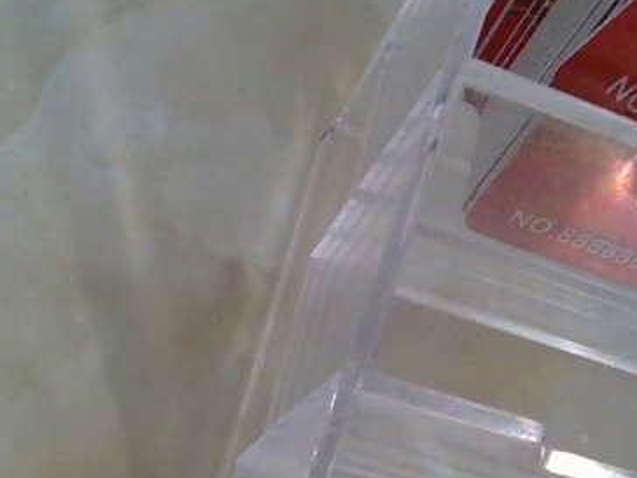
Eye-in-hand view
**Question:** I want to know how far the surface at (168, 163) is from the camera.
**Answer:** Approximately 121mm

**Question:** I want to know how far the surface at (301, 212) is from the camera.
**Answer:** Approximately 125mm

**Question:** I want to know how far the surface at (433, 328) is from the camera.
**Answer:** Approximately 127mm

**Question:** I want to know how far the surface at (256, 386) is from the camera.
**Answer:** Approximately 118mm

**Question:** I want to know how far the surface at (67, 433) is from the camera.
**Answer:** Approximately 110mm

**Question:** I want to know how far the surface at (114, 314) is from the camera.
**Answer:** Approximately 115mm

